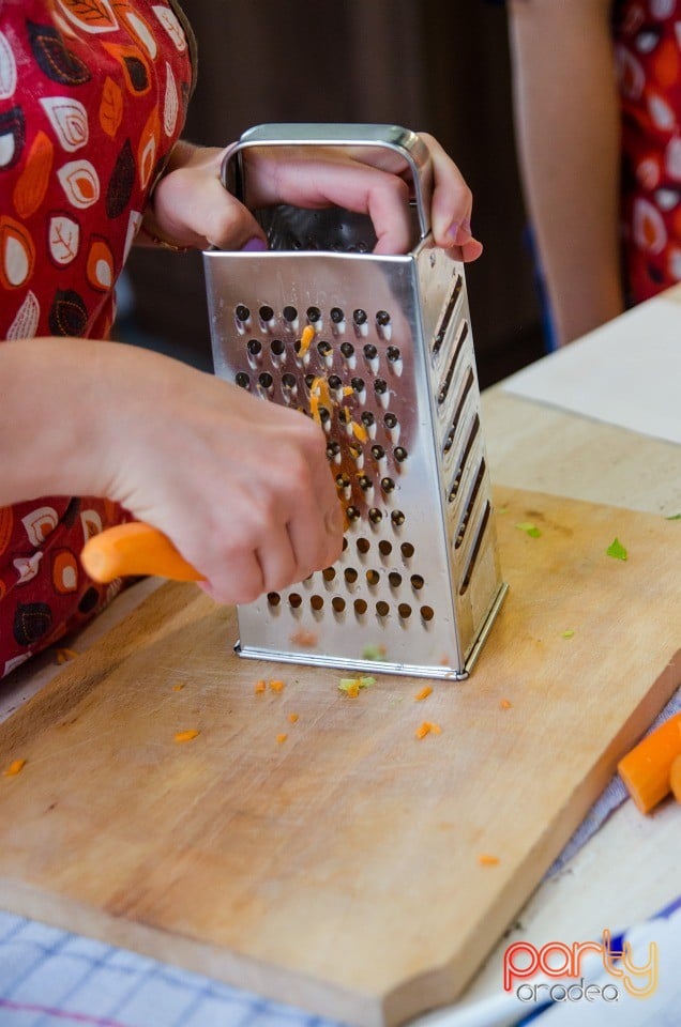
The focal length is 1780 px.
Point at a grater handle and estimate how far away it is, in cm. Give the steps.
Pixel: (336, 139)
Endpoints: (231, 143), (430, 161)
Apparent span = sqrt((430 - 231)**2 + (161 - 143)**2) = 200 px
True span ~ 8.0 cm
Distance from the camera = focal length * true span / apparent span = 1780 * 8.0 / 200 = 71.2 cm
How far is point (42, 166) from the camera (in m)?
0.728
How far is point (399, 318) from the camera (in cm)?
70.7
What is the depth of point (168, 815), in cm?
68.6
